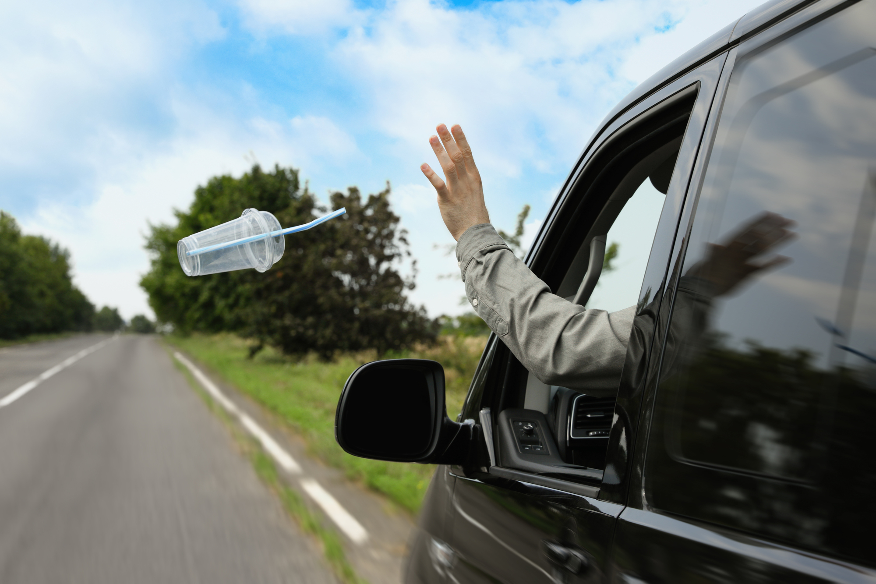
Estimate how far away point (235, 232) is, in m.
1.629
